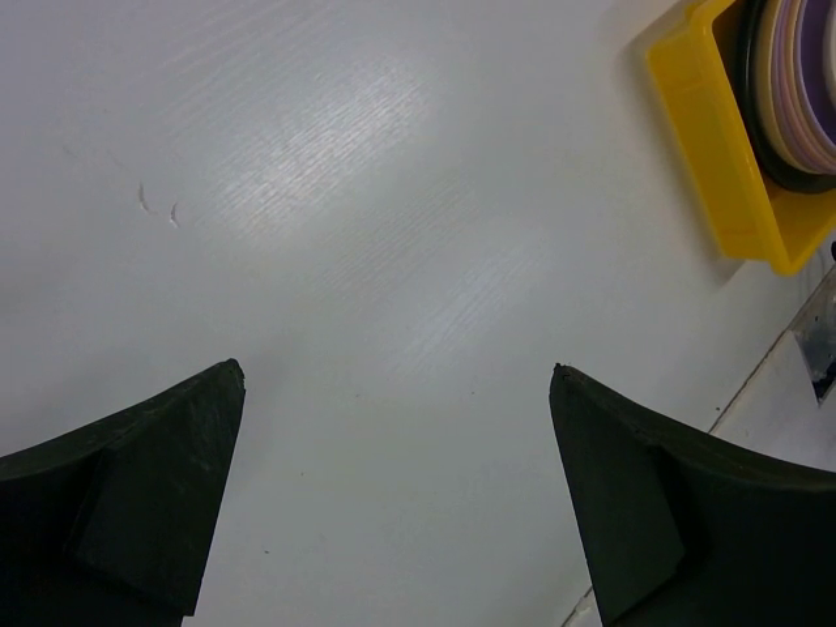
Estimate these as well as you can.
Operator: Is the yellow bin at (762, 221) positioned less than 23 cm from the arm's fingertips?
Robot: no
